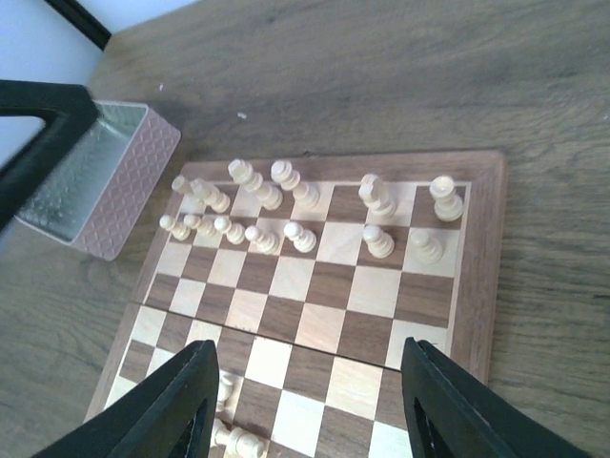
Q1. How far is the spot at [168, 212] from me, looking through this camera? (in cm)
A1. 35.8

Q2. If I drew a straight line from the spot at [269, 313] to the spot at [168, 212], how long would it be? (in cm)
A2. 16.2

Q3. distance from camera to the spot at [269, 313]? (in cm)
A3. 26.1

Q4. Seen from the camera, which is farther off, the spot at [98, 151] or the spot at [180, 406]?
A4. spot at [98, 151]

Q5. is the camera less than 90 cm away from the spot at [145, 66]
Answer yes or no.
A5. Yes.

